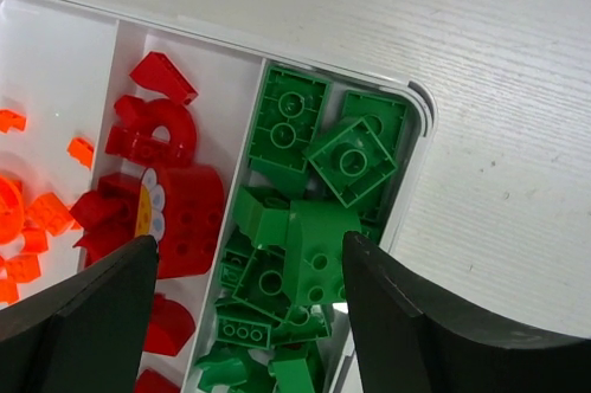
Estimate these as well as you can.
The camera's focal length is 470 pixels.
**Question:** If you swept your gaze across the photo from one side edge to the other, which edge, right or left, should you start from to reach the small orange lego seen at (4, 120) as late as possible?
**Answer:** Right

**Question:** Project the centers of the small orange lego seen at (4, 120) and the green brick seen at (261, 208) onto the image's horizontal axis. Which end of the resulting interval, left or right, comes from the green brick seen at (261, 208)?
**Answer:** Right

